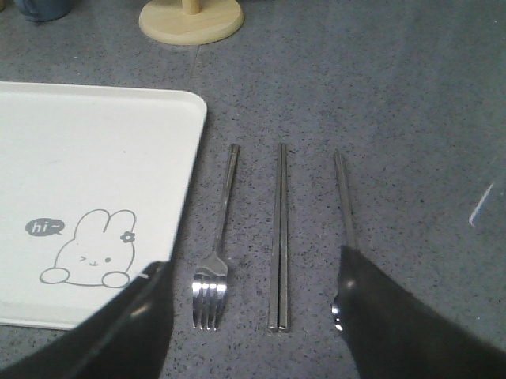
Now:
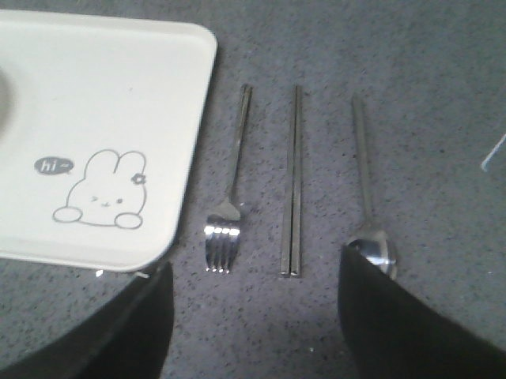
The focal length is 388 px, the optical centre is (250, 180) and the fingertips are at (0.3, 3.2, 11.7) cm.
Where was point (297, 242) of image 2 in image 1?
[285, 295]
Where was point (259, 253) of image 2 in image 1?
[247, 307]
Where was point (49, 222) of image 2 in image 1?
[36, 284]
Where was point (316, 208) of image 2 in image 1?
[303, 260]
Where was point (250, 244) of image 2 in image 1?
[238, 299]
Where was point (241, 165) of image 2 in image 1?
[229, 220]
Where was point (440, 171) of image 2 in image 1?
[422, 220]
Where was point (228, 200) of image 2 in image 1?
[216, 255]
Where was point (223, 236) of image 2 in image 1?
[210, 292]
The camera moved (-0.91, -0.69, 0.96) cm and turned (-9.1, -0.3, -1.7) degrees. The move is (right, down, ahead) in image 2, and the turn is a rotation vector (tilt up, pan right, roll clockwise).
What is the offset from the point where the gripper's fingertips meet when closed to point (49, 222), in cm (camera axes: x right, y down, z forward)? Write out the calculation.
Same point in image 1: (36, 284)
Lens distortion: small
With the camera's turn undone = (36, 284) rotated by (9.1, 0.3, 1.7) degrees = (43, 214)
Disparity in y = 214 − 222 = -8 px, too small to triangulate
Depth ≈ 29.5 cm
Right of the camera ≈ -15.1 cm
Down from the camera ≈ 3.2 cm
From the fingertips = (right, down, depth) − fingertips = (-15.1, 3.2, 29.5) − (0.3, 3.2, 11.7) = (-15.4, 0.0, 17.8) cm
Between the fingers? no
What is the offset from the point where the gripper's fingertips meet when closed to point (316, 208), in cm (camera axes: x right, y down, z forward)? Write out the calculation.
Same point in image 1: (303, 260)
Lens distortion: small
With the camera's turn undone = (303, 260) rotated by (9.1, 0.3, 1.7) degrees = (303, 199)
Disparity in x = 303 − 316 = -13 px
Pixels from centre = 303 − 250 = 53 px
Depth = (focal length × move right − pixels from centre × move ahead) ÷ disparity = (388 × (-0.91) − 53 × 0.96) ÷ (-13) = (-353.08 − 50.88) ÷ (-13) = -403.96 ÷ (-13) = 31.1 cm
Right of the camera = (x − centre x) × depth ÷ focal length = (316 − 250) × 31.1 ÷ 388 = 5.3 cm
Down from the camera = (y − centre y) × depth ÷ focal length = (208 − 180) × 31.1 ÷ 388 = 2.2 cm
From the fingertips = (right, down, depth) − fingertips = (5.3, 2.2, 31.1) − (0.3, 3.2, 11.7) = (5.0, -1.0, 19.4) cm
Between the fingers? no
